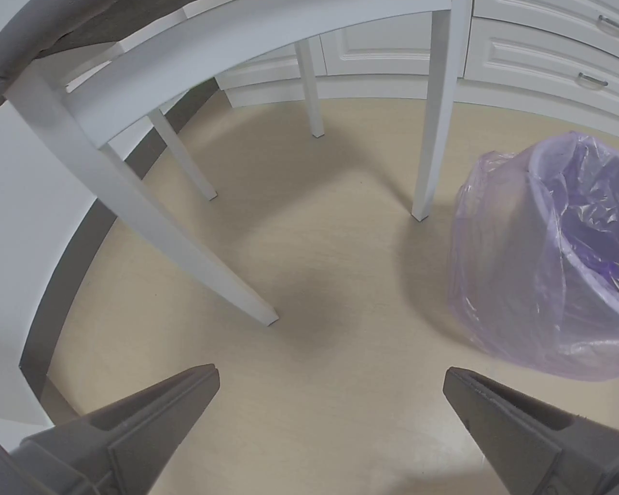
From the camera's viewpoint, the farther of the spot at <425, 155> and the spot at <285, 141> is the spot at <285, 141>.
Out of the spot at <450, 453> and the spot at <99, 255>, the one further from the camera is the spot at <99, 255>.
In this image, the depth of the spot at <314, 423> is roughly 31.3 cm.
The camera's distance to the spot at <493, 122> comes out to 55.1 cm.
The spot at <363, 446> appears at a camera distance of 28.3 cm.
